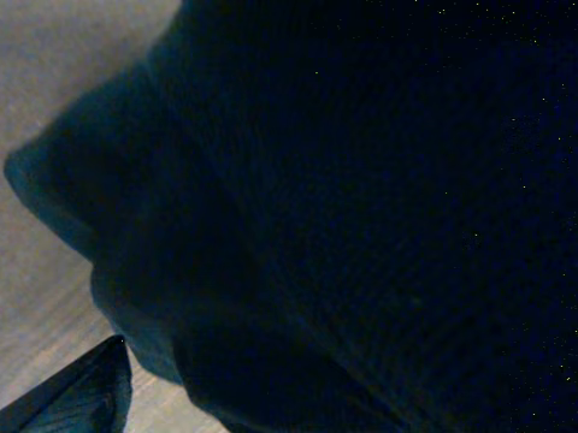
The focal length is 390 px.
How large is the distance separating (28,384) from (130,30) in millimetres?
170

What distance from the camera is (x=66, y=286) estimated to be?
166 mm

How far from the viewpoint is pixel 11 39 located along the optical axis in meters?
0.176

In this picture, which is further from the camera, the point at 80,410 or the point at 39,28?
the point at 39,28

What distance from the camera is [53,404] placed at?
6.2 centimetres

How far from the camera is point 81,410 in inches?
2.82

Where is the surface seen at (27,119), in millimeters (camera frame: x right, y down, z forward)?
(-120, -44, 172)

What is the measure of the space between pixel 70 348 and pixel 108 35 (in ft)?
0.490

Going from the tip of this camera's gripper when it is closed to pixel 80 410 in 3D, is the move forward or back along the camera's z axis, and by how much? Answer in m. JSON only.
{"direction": "back", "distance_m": 0.024}

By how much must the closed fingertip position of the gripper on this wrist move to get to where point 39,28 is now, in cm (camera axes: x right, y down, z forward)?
(-11.4, -12.4, 8.5)

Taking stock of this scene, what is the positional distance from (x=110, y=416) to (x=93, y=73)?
16.1cm

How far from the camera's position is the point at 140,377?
168 millimetres

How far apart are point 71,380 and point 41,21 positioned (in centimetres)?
18.5

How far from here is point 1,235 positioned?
0.161m

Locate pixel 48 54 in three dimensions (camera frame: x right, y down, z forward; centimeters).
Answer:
(-11.4, -7.7, 17.9)

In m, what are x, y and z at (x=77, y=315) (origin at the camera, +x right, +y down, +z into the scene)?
(-0.092, 0.043, 0.165)

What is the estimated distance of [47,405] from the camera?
0.201 ft

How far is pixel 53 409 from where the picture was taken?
2.45 inches

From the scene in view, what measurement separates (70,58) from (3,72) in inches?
1.18

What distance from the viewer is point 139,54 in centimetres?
19.3

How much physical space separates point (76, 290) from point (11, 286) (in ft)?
0.085
